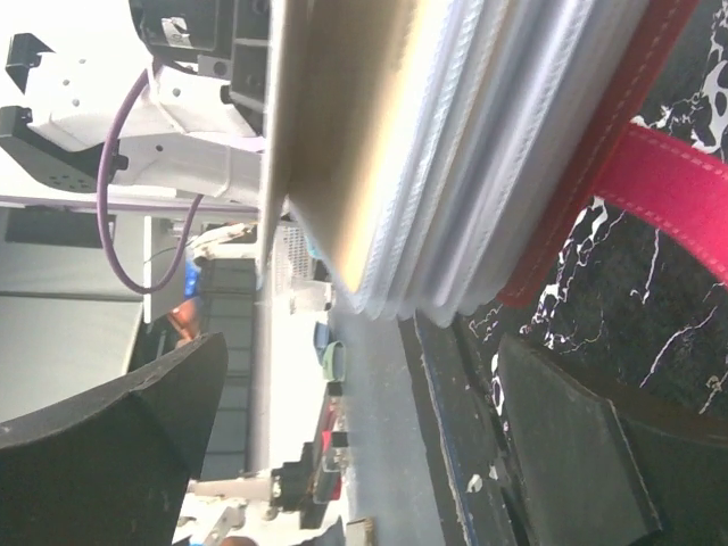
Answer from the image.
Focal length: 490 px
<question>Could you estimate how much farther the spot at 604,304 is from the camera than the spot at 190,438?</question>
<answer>About 0.132 meters.</answer>
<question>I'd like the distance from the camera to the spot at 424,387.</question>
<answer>About 0.508 meters.</answer>
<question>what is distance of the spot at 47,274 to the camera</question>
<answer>About 3.141 meters.</answer>
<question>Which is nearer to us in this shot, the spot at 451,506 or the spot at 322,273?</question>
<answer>The spot at 451,506.</answer>
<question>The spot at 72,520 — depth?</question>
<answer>About 0.078 meters.</answer>
